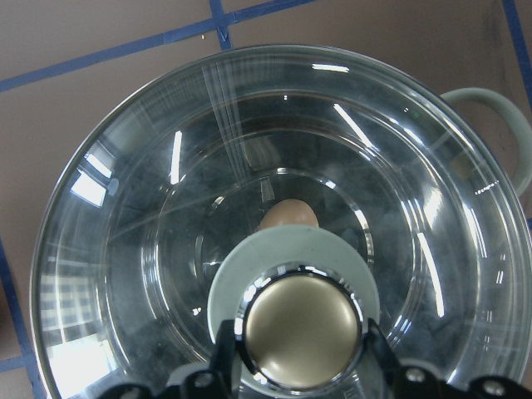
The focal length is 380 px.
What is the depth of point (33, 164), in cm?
33.4
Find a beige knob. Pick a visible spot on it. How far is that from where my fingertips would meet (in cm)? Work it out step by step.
Where the fingertips would meet: at (297, 341), depth ≈ 16.0 cm
Beige knob: at (300, 331), depth ≈ 13.8 cm
Forward = object depth − fingertip depth = 13.8 − 16.0 = -2.2 cm
Right of the fingertips ≈ 0.0 cm
Down from the fingertips ≈ -1.2 cm
Straight-line distance = √(forward² + right² + down²) = √((-2.2)² + 0.0² + (-1.2)²) = 2.5 cm
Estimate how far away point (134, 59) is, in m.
0.331
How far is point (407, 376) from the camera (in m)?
0.110
